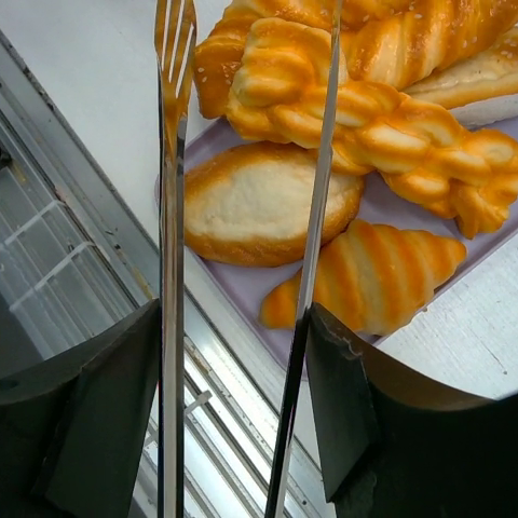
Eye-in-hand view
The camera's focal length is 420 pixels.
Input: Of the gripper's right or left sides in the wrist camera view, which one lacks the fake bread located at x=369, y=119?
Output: left
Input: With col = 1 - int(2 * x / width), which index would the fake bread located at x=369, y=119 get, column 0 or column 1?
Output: column 0
